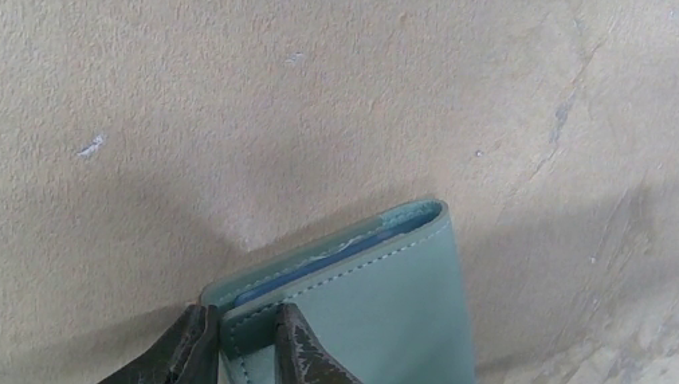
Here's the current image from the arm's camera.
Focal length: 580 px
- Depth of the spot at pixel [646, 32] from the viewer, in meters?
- 0.214 m
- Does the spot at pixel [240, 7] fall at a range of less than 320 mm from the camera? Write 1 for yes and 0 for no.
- 1
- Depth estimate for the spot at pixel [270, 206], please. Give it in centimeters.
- 15.5 cm
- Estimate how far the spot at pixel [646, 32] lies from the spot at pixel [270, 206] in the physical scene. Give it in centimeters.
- 14.9 cm
